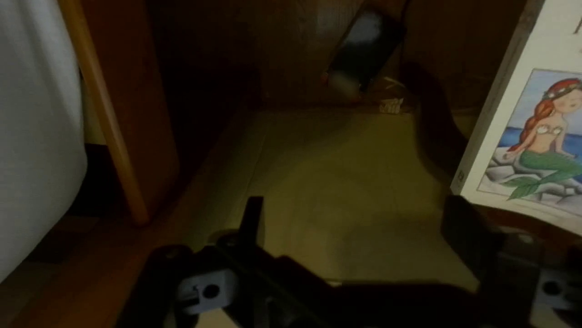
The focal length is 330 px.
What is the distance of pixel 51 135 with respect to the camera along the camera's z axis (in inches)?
11.10

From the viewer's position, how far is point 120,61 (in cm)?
30.2

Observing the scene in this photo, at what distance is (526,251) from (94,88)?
313 millimetres

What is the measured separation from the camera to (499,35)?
2.376ft

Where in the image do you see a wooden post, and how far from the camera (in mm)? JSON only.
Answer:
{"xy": [120, 114], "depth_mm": 308}

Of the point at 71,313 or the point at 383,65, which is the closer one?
the point at 71,313

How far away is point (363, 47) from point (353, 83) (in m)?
0.083

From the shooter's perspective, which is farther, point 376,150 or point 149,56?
point 376,150

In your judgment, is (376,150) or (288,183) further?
(376,150)

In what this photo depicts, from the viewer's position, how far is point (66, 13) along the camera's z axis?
248 millimetres

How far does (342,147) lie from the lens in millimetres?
689

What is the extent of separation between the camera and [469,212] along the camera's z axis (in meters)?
0.140

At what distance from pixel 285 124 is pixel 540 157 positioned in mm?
559

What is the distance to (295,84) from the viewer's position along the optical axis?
32.70 inches

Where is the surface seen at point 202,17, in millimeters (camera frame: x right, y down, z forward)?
(-209, -342, 769)

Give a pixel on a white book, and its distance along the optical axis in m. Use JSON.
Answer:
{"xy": [493, 114], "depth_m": 0.266}

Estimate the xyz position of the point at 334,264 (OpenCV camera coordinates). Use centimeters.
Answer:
(5.4, 12.8, 43.4)

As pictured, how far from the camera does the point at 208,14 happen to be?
0.763 meters
